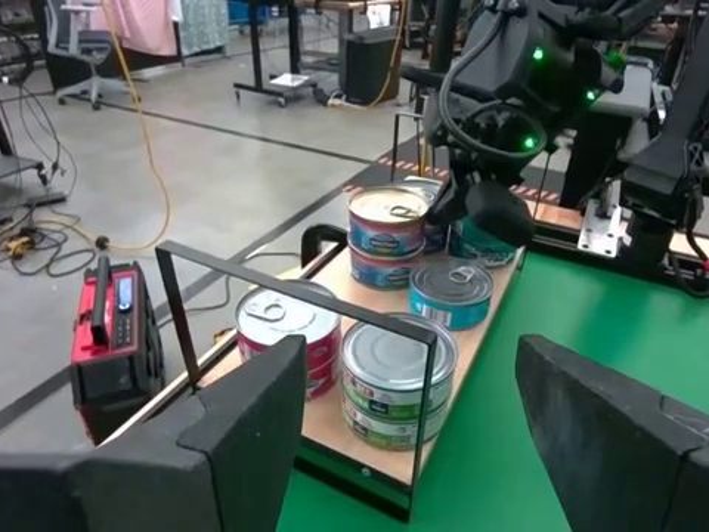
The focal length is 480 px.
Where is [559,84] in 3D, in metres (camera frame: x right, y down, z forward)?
(0.156, -0.138, 0.359)

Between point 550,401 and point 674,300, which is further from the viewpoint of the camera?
point 674,300

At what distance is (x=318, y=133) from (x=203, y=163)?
967mm

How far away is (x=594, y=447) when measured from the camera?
0.243 ft

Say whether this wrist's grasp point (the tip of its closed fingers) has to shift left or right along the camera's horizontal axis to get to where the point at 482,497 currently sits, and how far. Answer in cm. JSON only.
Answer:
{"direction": "right", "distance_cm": 8.6}

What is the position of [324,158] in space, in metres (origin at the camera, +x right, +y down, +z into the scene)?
(-0.206, -0.737, 3.317)

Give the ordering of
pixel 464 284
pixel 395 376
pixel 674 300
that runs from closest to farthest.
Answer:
pixel 395 376
pixel 464 284
pixel 674 300

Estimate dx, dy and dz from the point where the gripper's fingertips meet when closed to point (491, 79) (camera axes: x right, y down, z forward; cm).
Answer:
(8.7, -15.8, 24.1)

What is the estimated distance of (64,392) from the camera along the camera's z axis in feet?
5.135

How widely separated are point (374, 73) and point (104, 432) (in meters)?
3.859

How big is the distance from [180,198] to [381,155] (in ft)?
4.563

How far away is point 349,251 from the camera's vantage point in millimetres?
578

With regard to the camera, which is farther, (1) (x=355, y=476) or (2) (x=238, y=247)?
(2) (x=238, y=247)

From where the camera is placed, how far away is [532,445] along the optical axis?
0.406 m

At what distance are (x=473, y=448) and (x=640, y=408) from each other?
1.208 feet

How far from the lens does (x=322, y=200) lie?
278.1 centimetres

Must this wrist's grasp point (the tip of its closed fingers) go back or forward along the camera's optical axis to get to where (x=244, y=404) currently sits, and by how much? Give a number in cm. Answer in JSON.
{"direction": "back", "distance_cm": 3.8}

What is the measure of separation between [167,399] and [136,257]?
201.5 cm

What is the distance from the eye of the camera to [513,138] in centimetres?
39.6

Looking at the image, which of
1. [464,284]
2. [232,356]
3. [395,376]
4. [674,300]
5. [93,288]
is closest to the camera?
[395,376]

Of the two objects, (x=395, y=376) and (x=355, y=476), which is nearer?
(x=395, y=376)

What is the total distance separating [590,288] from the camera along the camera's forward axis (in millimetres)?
606

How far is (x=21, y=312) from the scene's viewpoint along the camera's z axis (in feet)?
6.247

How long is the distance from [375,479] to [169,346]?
1.549m

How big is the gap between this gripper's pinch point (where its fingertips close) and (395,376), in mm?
224

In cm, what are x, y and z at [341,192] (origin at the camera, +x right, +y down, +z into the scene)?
(-7.3, -43.7, 287.9)

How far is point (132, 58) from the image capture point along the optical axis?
4.975 metres
